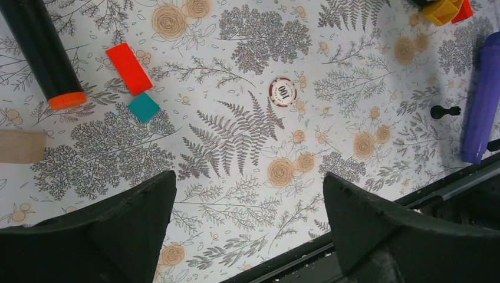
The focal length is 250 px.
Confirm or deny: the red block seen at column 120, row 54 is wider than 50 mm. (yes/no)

no

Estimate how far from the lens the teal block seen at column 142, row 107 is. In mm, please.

Looks like 274 mm.

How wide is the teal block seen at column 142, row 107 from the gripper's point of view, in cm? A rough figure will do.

Around 3 cm across.

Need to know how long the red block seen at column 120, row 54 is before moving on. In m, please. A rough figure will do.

around 0.05 m

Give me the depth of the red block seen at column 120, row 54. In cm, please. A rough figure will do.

The red block seen at column 120, row 54 sits about 27 cm away.

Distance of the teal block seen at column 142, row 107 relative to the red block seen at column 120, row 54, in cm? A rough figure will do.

Close to 6 cm.

